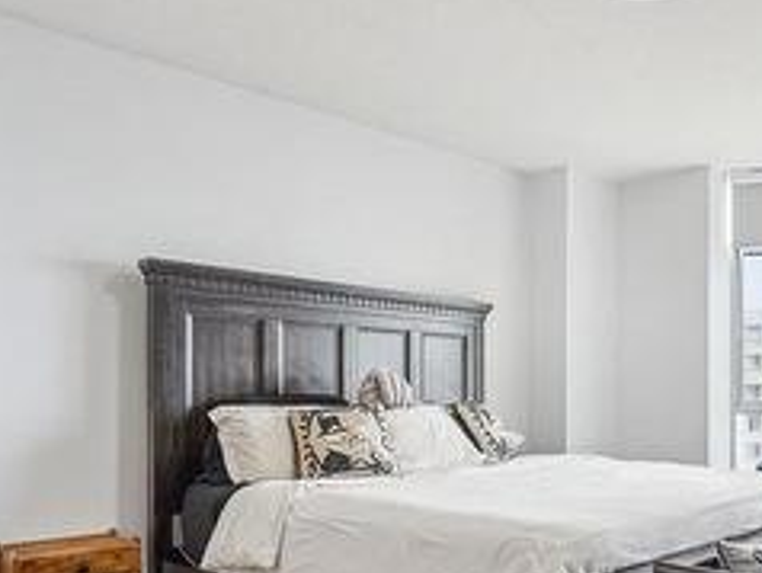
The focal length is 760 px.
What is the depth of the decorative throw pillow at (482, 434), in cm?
391.6
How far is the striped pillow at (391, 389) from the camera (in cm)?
368.2
